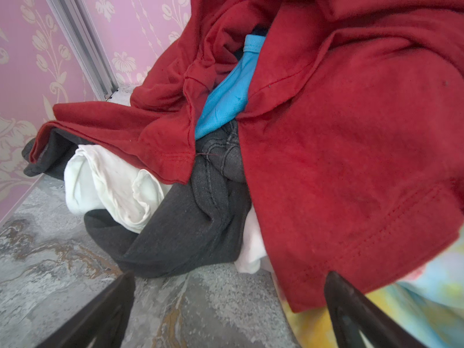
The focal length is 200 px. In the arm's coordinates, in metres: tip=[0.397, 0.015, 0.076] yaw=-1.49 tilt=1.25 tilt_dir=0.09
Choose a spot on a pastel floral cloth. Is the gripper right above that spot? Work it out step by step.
Pastel floral cloth: at (449, 302)
Where the gripper would land: (229, 315)
Offset right in the picture ~ 0.114 m
Offset up in the picture ~ -0.005 m (measured parallel to the ground, though from here the point appears above the landing spot)
Picture right, in the arm's axes = (cos(yaw), sin(yaw)) = (cos(-1.49), sin(-1.49)) = (0.081, -0.997)
Picture up, in the arm's axes = (-sin(yaw), cos(yaw)) = (0.997, 0.081)
Move = offset right * picture right + offset up * picture up = 0.114 * (0.081, -0.997) + (-0.005) * (0.997, 0.081) = (0.004, -0.114) m
New position = tip + move = (0.397, 0.015) + (0.004, -0.114) = (0.401, -0.099) m
Distance to move = sqrt(0.004**2 + (-0.114)**2) = 0.114 m
Lined up (within 0.02 m)? 0.114 >= 0.02, so no
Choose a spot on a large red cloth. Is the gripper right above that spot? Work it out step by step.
Large red cloth: at (373, 121)
Where the gripper would land: (229, 315)
Offset right in the picture ~ 0.087 m
Offset up in the picture ~ 0.069 m
Picture right, in the arm's axes = (cos(yaw), sin(yaw)) = (cos(-1.49), sin(-1.49)) = (0.081, -0.997)
Picture up, in the arm's axes = (-sin(yaw), cos(yaw)) = (0.997, 0.081)
Move = offset right * picture right + offset up * picture up = 0.087 * (0.081, -0.997) + 0.069 * (0.997, 0.081) = (0.076, -0.081) m
New position = tip + move = (0.397, 0.015) + (0.076, -0.081) = (0.473, -0.066) m
Distance to move = sqrt(0.076**2 + (-0.081)**2) = 0.111 m
Lined up (within 0.02 m)? 0.111 >= 0.02, so no
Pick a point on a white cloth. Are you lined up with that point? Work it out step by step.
White cloth: at (106, 184)
Where the gripper would land: (229, 315)
Offset right in the picture ~ -0.085 m
Offset up in the picture ~ 0.061 m
Picture right, in the arm's axes = (cos(yaw), sin(yaw)) = (cos(-1.49), sin(-1.49)) = (0.081, -0.997)
Picture up, in the arm's axes = (-sin(yaw), cos(yaw)) = (0.997, 0.081)
Move = offset right * picture right + offset up * picture up = -0.085 * (0.081, -0.997) + 0.061 * (0.997, 0.081) = (0.054, 0.090) m
New position = tip + move = (0.397, 0.015) + (0.054, 0.090) = (0.451, 0.105) m
Distance to move = sqrt(0.054**2 + 0.090**2) = 0.105 m
Lined up (within 0.02 m)? 0.105 >= 0.02, so no
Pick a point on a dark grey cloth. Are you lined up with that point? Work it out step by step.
Dark grey cloth: at (62, 145)
Where the gripper would land: (229, 315)
Offset right in the picture ~ -0.179 m
Offset up in the picture ~ 0.138 m
Picture right, in the arm's axes = (cos(yaw), sin(yaw)) = (cos(-1.49), sin(-1.49)) = (0.081, -0.997)
Picture up, in the arm's axes = (-sin(yaw), cos(yaw)) = (0.997, 0.081)
Move = offset right * picture right + offset up * picture up = -0.179 * (0.081, -0.997) + 0.138 * (0.997, 0.081) = (0.123, 0.190) m
New position = tip + move = (0.397, 0.015) + (0.123, 0.190) = (0.520, 0.205) m
Distance to move = sqrt(0.123**2 + 0.190**2) = 0.226 m
Lined up (within 0.02 m)? 0.226 >= 0.02, so no
